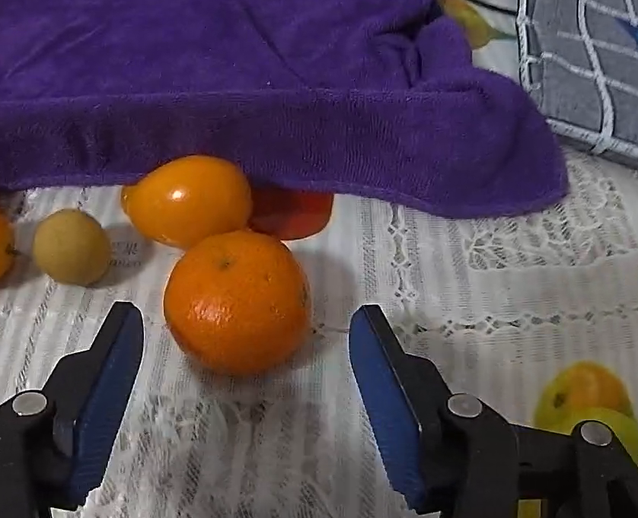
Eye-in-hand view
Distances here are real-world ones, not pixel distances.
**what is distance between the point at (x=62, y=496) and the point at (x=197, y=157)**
approximately 11.1 cm

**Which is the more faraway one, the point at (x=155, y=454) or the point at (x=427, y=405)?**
the point at (x=155, y=454)

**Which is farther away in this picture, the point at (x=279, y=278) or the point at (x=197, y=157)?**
the point at (x=197, y=157)

